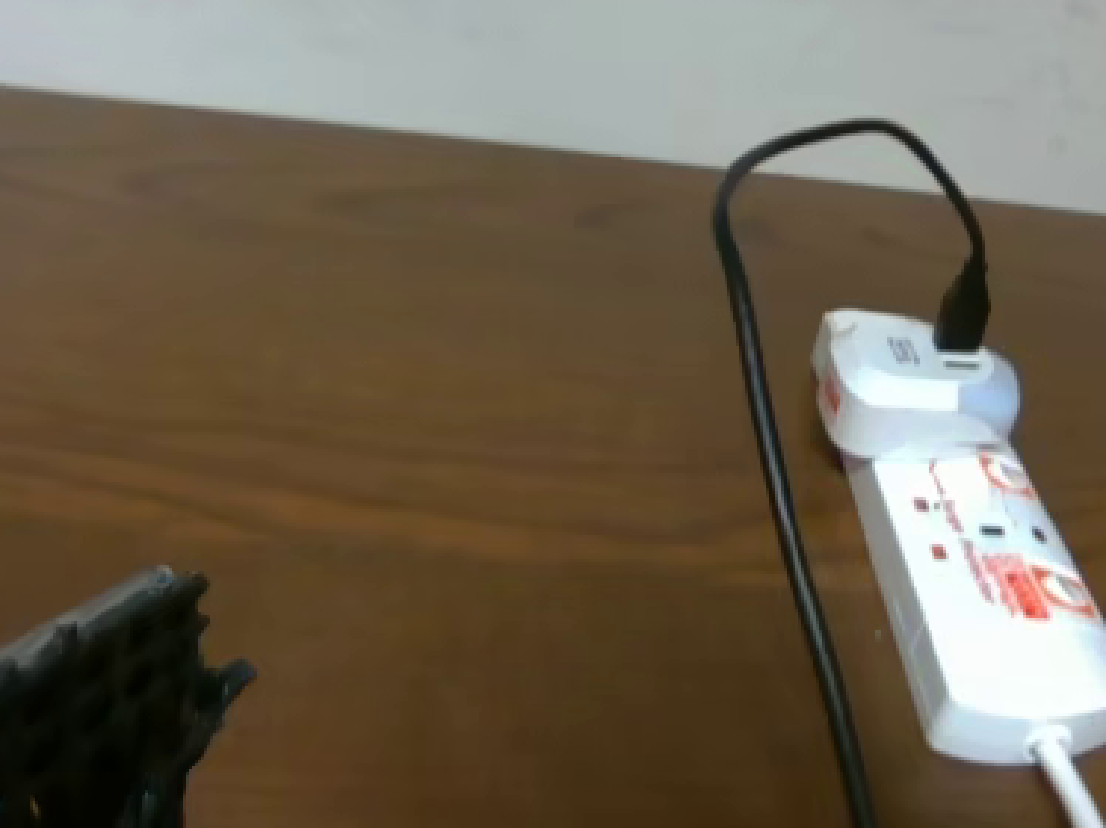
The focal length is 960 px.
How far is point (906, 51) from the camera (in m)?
0.58
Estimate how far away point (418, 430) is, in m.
0.36
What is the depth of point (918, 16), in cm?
57.1
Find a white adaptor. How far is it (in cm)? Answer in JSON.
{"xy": [1018, 675], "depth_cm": 27.3}
